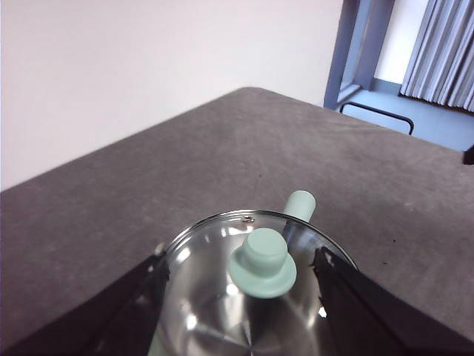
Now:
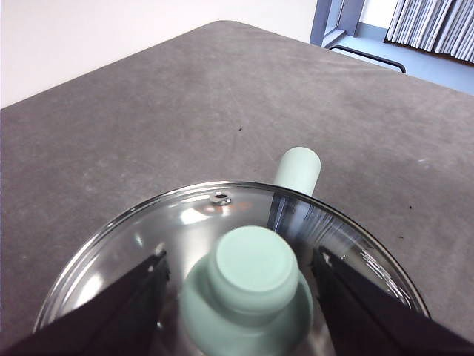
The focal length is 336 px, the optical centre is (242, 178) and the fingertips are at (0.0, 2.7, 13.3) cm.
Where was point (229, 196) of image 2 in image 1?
[253, 218]
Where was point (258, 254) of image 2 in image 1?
[268, 240]
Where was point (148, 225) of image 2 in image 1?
[210, 230]
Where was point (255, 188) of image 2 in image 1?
[269, 216]
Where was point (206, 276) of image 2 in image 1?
[242, 251]
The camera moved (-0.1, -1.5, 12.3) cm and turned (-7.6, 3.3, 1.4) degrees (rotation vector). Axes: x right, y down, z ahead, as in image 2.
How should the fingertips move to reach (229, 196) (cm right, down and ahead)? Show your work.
Same point in image 1: (253, 218)
Lens distortion: small
Corrected for the turn = (253, 218) rotated by (7.6, -3.3, -1.4) degrees = (234, 173)
Parallax in y = 173 − 196 = -23 px
Pixels from centre = 173 − 178 = -5 px
Depth = (focal length × move down − pixels from centre × move ahead) ÷ parallax = (336 × (-1.5) − (-5) × 12.3) ÷ (-23) = (-504 − (-61.5)) ÷ (-23) = -442.5 ÷ (-23) = 19.2 cm
Right of the camera = (x − centre x) × depth ÷ focal length = (229 − 242) × 19.2 ÷ 336 = -0.7 cm
Down from the camera = (y − centre y) × depth ÷ focal length = (196 − 178) × 19.2 ÷ 336 = 1.0 cm
From the fingertips = (right, down, depth) − fingertips = (-0.7, 1.0, 19.2) − (0.0, 2.7, 13.3) = (-0.7, -1.7, 5.9) cm
Is that point where the fingertips would close? no
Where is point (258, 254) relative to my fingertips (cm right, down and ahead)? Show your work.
Same point in image 1: (268, 240)
Lens distortion: small
Corrected for the turn = (268, 240) rotated by (7.6, -3.3, -1.4) degrees = (249, 194)
Parallax in y = 194 − 254 = -60 px
Pixels from centre = 194 − 178 = 16 px
Depth = (focal length × move down − pixels from centre × move ahead) ÷ parallax = (336 × (-1.5) − 16 × 12.3) ÷ (-60) = (-504 − 196.8) ÷ (-60) = -700.8 ÷ (-60) = 11.7 cm
Right of the camera = (x − centre x) × depth ÷ focal length = (258 − 242) × 11.7 ÷ 336 = 0.6 cm
Down from the camera = (y − centre y) × depth ÷ focal length = (254 − 178) × 11.7 ÷ 336 = 2.6 cm
From the fingertips = (right, down, depth) − fingertips = (0.6, 2.6, 11.7) − (0.0, 2.7, 13.3) = (0.6, -0.1, -1.6) cm
Is that point where the fingertips would close? yes
